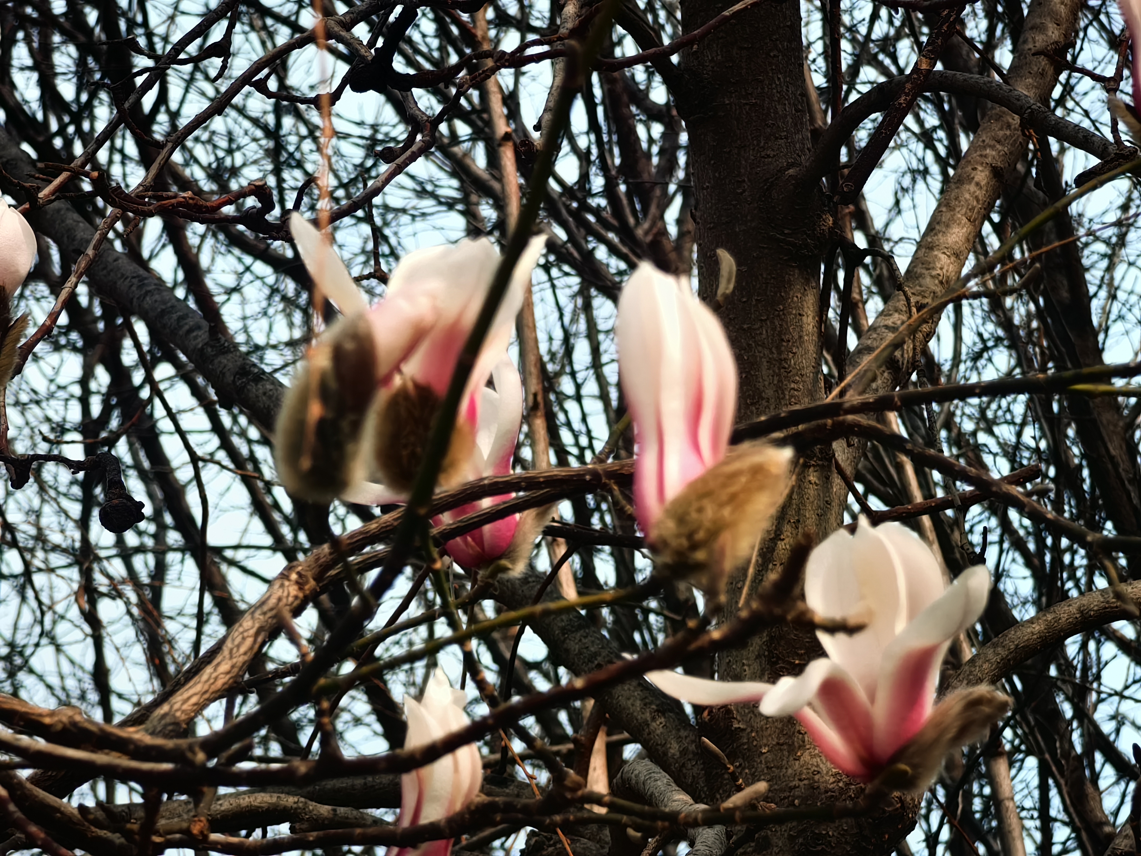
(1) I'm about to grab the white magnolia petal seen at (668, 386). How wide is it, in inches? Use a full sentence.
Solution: The width across the white magnolia petal seen at (668, 386) works out to 1.1in.
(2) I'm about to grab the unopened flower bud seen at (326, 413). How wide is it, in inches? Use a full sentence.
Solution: The width across the unopened flower bud seen at (326, 413) works out to 0.8in.
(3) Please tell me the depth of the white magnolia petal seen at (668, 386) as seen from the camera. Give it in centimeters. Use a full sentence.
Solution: The camera is separated from the white magnolia petal seen at (668, 386) by 43.8cm.
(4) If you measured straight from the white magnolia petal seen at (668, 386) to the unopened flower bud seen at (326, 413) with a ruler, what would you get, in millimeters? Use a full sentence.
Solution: The real-world distance between the white magnolia petal seen at (668, 386) and the unopened flower bud seen at (326, 413) is approximately 87mm.
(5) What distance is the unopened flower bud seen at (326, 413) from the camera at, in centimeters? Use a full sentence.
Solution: Along the camera's viewing axis, the unopened flower bud seen at (326, 413) is 40.7cm out.
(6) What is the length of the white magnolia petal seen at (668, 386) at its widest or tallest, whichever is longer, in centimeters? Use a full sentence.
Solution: Measured end to end, the white magnolia petal seen at (668, 386) is approximately 6.4cm.
